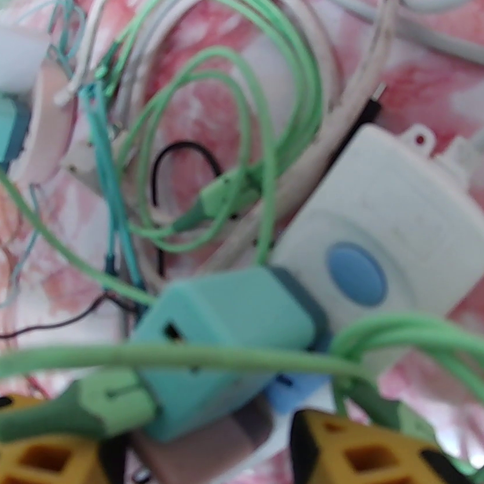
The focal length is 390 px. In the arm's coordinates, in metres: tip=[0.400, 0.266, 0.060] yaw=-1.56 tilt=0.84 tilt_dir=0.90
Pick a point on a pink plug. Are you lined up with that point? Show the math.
Pink plug: at (204, 455)
Where the gripper would land, going straight down: (276, 402)
Offset right in the image ≈ -0.005 m
Offset up in the image ≈ -0.009 m
Image right, in the arm's axes = (cos(yaw), sin(yaw)) = (cos(-1.56), sin(-1.56)) = (0.011, -1.000)
Image up, in the arm's axes = (-sin(yaw), cos(yaw)) = (1.000, 0.011)
Move = offset right * image right + offset up * image up = -0.005 * (0.011, -1.000) + (-0.009) * (1.000, 0.011) = (-0.009, 0.005) m
New position = tip + move = (0.400, 0.266) + (-0.009, 0.005) = (0.391, 0.271) m
Length of the move = sqrt((-0.009)^2 + 0.005^2) = 0.010 m
Lined up (within 0.02 m)? 0.010 < 0.02, so yes
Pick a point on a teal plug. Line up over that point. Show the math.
Teal plug: at (221, 334)
Where the gripper would land, going straight down: (276, 402)
Offset right in the image ≈ 0.009 m, ignoring height (the point only appears left of the landing spot because of the viewpoint)
Offset up in the image ≈ 0.030 m
Image right, in the arm's axes = (cos(yaw), sin(yaw)) = (cos(-1.56), sin(-1.56)) = (0.011, -1.000)
Image up, in the arm's axes = (-sin(yaw), cos(yaw)) = (1.000, 0.011)
Move = offset right * image right + offset up * image up = 0.009 * (0.011, -1.000) + 0.030 * (1.000, 0.011) = (0.030, -0.009) m
New position = tip + move = (0.400, 0.266) + (0.030, -0.009) = (0.430, 0.257) m
Length of the move = sqrt(0.030^2 + (-0.009)^2) = 0.031 m
Lined up to begin with (within 0.02 m)? 0.031 >= 0.02, so no
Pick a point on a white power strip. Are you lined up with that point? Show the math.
White power strip: at (402, 222)
Where the gripper would land, going straight down: (276, 402)
Offset right in the image ≈ 0.038 m
Offset up in the image ≈ 0.054 m
Image right, in the arm's axes = (cos(yaw), sin(yaw)) = (cos(-1.56), sin(-1.56)) = (0.011, -1.000)
Image up, in the arm's axes = (-sin(yaw), cos(yaw)) = (1.000, 0.011)
Move = offset right * image right + offset up * image up = 0.038 * (0.011, -1.000) + 0.054 * (1.000, 0.011) = (0.054, -0.037) m
New position = tip + move = (0.400, 0.266) + (0.054, -0.037) = (0.454, 0.229) m
Length of the move = sqrt(0.054^2 + (-0.037)^2) = 0.065 m
Lined up (within 0.02 m)? 0.065 >= 0.02, so no
